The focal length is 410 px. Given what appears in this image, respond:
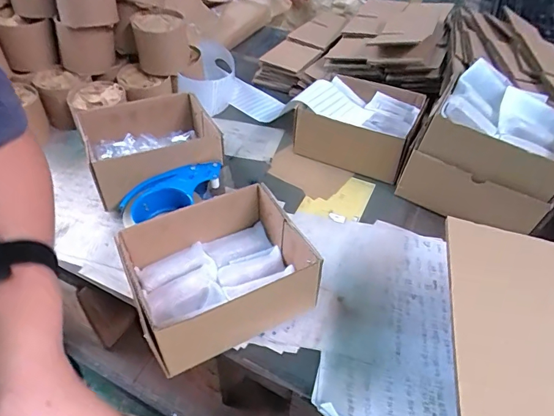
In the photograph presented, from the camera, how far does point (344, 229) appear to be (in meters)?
0.591

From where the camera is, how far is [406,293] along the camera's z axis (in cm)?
51.5

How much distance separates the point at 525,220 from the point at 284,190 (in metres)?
0.344

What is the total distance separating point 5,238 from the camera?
280mm

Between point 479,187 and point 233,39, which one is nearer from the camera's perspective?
point 479,187

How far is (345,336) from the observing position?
0.467m

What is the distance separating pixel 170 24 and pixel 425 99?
1.512ft

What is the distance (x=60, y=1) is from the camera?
670 millimetres

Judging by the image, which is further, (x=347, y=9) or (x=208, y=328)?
(x=347, y=9)

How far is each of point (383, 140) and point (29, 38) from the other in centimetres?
63.2

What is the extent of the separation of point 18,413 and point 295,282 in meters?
0.253

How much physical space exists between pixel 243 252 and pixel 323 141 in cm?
25.8

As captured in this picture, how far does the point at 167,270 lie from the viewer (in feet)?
1.613

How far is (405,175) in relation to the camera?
620mm

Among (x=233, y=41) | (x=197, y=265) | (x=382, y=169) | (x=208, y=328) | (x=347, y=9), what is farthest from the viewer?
(x=347, y=9)

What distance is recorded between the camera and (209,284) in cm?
47.3

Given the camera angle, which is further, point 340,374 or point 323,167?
point 323,167

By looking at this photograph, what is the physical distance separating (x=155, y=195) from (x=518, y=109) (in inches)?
21.02

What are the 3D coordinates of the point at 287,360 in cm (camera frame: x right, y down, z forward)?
(1.1, 16.8, 45.4)

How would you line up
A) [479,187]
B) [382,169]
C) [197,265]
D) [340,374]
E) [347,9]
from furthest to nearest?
[347,9], [382,169], [479,187], [197,265], [340,374]

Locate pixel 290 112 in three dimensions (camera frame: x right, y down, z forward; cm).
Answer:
(2.3, -16.9, 72.6)

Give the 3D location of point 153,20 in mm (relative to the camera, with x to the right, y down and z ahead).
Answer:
(-219, -332, 727)

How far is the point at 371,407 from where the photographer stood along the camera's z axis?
0.418 metres
